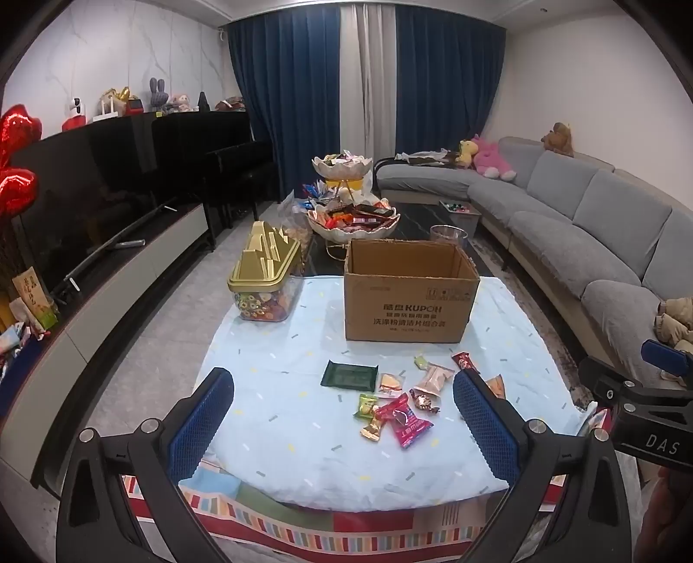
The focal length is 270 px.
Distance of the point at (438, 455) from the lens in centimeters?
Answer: Approximately 31.4 centimetres.
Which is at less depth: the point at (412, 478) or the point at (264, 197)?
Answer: The point at (412, 478).
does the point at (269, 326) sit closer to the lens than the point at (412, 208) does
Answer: Yes.
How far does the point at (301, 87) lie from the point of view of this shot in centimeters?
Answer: Approximately 207.3 centimetres.
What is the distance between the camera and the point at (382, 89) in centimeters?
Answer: Approximately 213.9 centimetres.
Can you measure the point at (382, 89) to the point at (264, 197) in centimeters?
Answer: Approximately 167.6 centimetres.
